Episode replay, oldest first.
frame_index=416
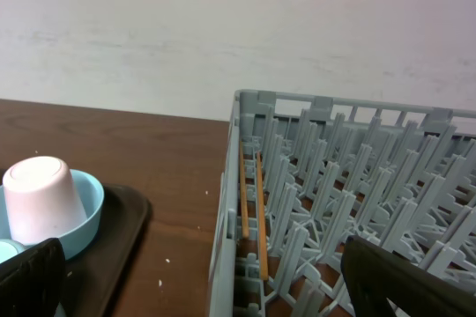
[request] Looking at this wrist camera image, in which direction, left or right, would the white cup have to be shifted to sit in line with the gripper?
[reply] right
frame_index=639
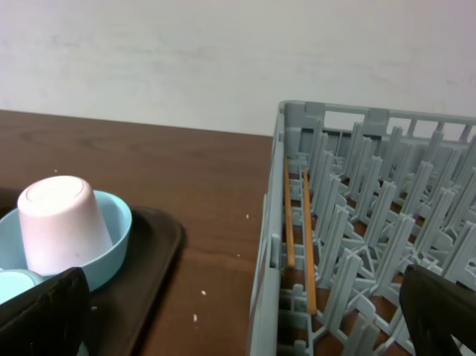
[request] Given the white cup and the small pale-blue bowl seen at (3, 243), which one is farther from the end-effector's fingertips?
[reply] small pale-blue bowl
